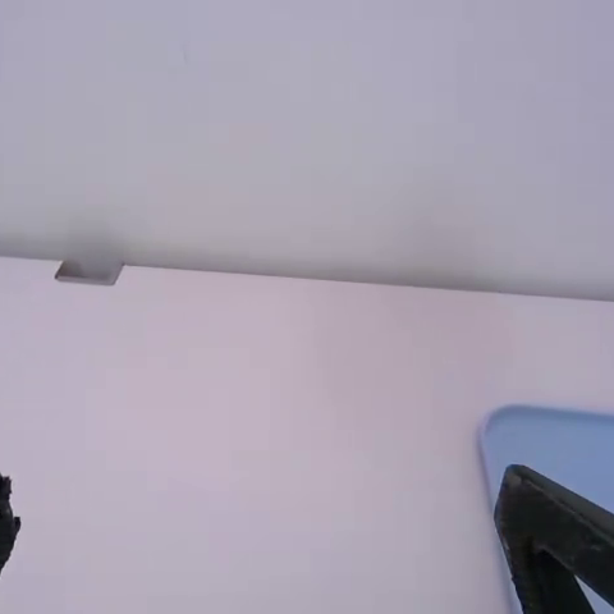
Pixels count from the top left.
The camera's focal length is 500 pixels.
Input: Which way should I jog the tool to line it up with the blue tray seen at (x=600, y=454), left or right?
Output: right
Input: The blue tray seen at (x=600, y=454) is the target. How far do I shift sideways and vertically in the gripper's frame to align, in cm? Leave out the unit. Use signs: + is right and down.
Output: (24.9, 17.4)
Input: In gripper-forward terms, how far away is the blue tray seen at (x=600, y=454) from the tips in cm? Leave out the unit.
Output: 20.7
